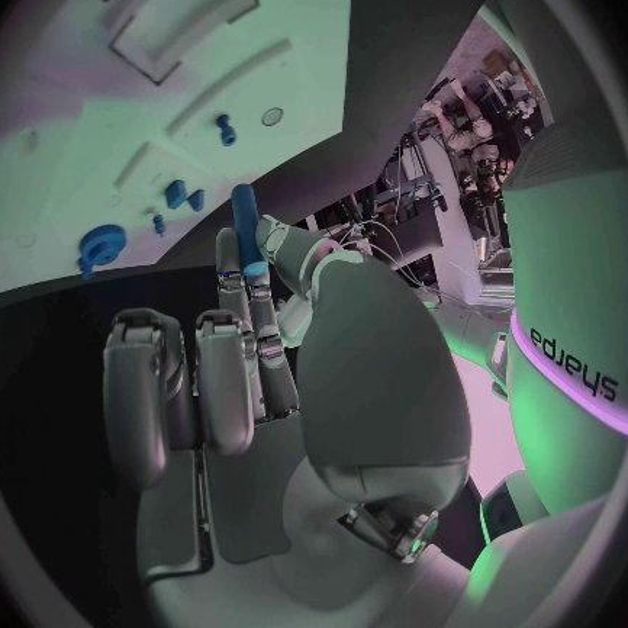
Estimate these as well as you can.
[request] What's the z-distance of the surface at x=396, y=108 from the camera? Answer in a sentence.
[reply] The surface at x=396, y=108 lies at roughly 22.1 centimetres from the camera.
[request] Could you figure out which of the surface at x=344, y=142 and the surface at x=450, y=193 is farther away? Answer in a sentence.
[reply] Of the surface at x=344, y=142 and the surface at x=450, y=193, the more distant from the viewpoint is the surface at x=450, y=193.
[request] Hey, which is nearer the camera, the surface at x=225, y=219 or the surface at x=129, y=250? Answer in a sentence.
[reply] In the comparison between the surface at x=225, y=219 and the surface at x=129, y=250, the closer to the camera is the surface at x=129, y=250.
